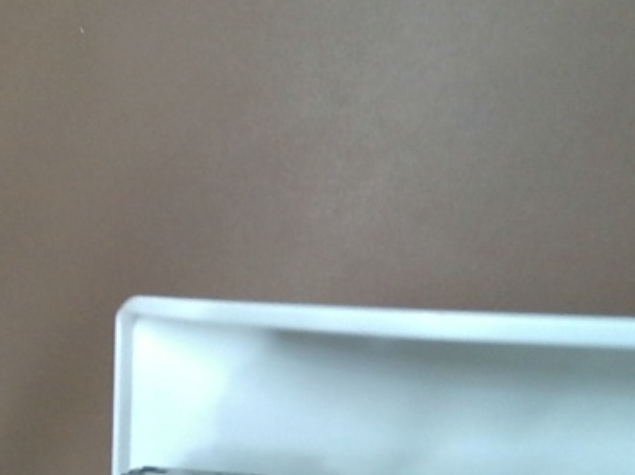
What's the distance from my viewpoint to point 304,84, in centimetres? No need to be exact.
I'd say 34 centimetres.
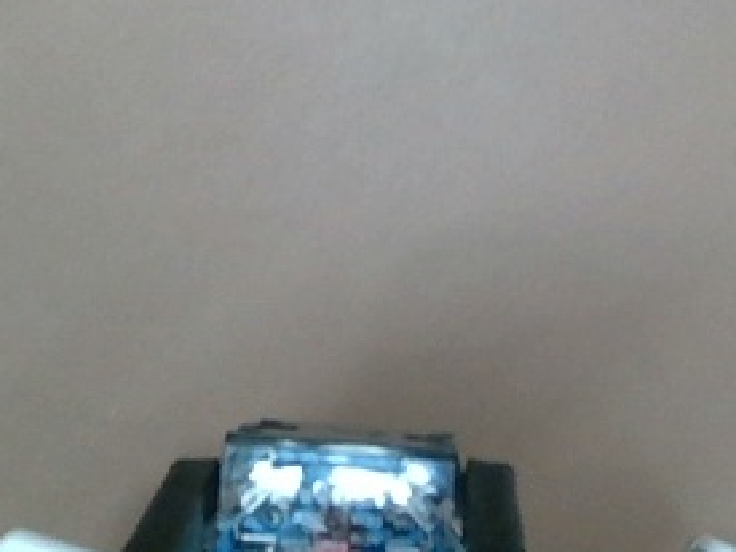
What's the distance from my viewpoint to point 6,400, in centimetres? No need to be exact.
I'd say 40 centimetres.
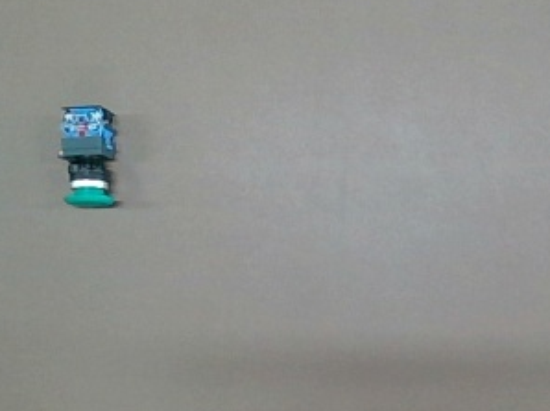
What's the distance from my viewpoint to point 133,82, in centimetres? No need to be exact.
I'd say 63 centimetres.
